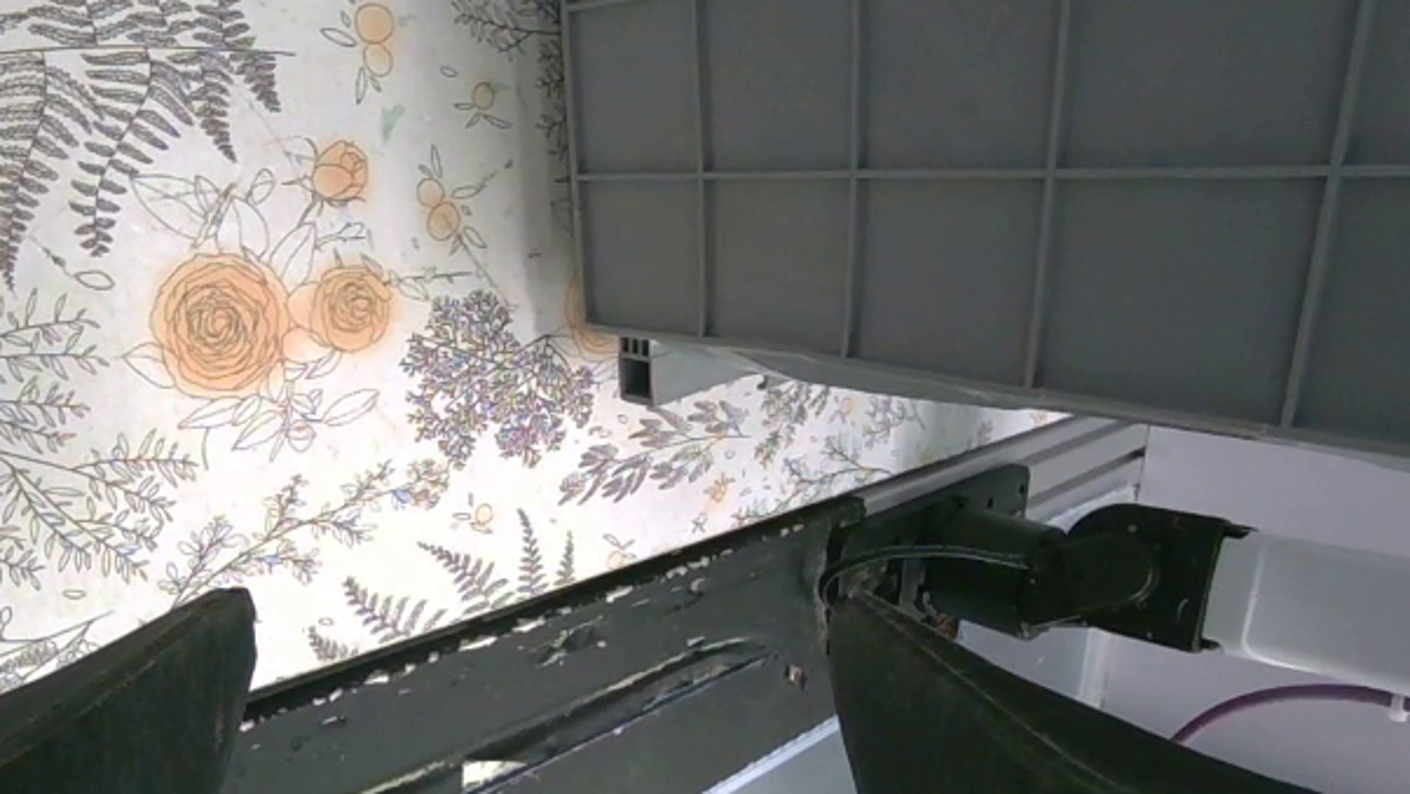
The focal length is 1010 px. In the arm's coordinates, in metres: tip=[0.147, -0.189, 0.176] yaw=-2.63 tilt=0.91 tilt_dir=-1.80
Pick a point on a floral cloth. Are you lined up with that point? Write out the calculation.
Floral cloth: at (73, 329)
Where the gripper would land if it went straight down: (141, 434)
Offset right in the image ≈ -0.014 m
Offset up in the image ≈ 0.030 m
Image right, in the arm's axes = (cos(yaw), sin(yaw)) = (cos(-2.63), sin(-2.63)) = (-0.872, -0.490)
Image up, in the arm's axes = (-sin(yaw), cos(yaw)) = (0.490, -0.872)
Move = offset right * image right + offset up * image up = -0.014 * (-0.872, -0.490) + 0.030 * (0.490, -0.872) = (0.027, -0.019) m
New position = tip + move = (0.147, -0.189) + (0.027, -0.019) = (0.174, -0.208) m
Length of the move = sqrt(0.027^2 + (-0.019)^2) = 0.033 m
Lined up (within 0.02 m)? 0.033 >= 0.02, so no
